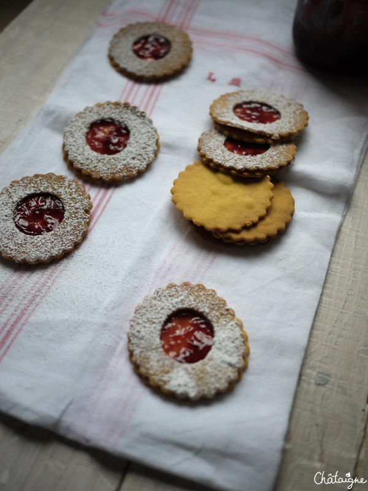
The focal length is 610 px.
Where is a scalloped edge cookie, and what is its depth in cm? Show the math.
Location: (197, 372)
Endpoints: (135, 310), (240, 377)
Span in the image = √((240 − 135)² + (377 − 310)²) = 125 px
True span ≈ 7.1 cm
Distance from the camera = focal length × true span / span in the image = 610 × 7.1 / 125 = 34.6 cm
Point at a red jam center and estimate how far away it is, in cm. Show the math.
Location: (187, 336)
Endpoints: (172, 314), (202, 359)
Span in the image = √((202 − 172)² + (359 − 314)²) = 54 px
True span ≈ 3.1 cm
Distance from the camera = focal length × true span / span in the image = 610 × 3.1 / 54 = 35.0 cm
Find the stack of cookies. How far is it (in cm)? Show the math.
Location: (242, 169)
Endpoints: (216, 240), (268, 94)
Span in the image = √((268 − 216)² + (240 − 94)²) = 155 px
True span ≈ 10.2 cm
Distance from the camera = focal length × true span / span in the image = 610 × 10.2 / 155 = 40.1 cm
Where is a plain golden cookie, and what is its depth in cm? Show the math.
Location: (220, 197)
Endpoints: (171, 191), (269, 204)
Span in the image = √((269 − 171)² + (204 − 191)²) = 99 px
True span ≈ 6.4 cm
Distance from the camera = focal length × true span / span in the image = 610 × 6.4 / 99 = 39.4 cm
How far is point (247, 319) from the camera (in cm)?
36.3
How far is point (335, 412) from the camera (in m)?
0.343
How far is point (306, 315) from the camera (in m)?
0.365
